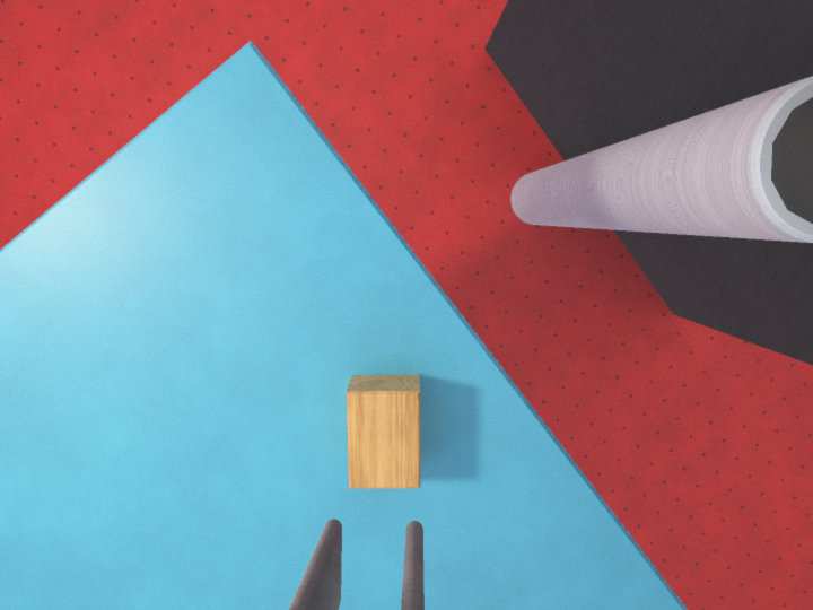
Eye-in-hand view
### The point at (620, 525) sideways from the fingers: how far? In centimeters, please.
right: 13.5 cm

### Would the gripper have to move left or right to meet the point at (204, 176)?
left

### Would the tool's pointing direction hit within 2 cm of the block located at (384, 432)? (yes/no)
yes

### Along the line the hand is pointing, how far ahead of the fingertips does the block located at (384, 432) lie? In centimeters, please.
17.4 cm

### Project the fingertip-to-point at (620, 525) vector onto the approach axis: how long is it? In centimeters, please.
22.5 cm

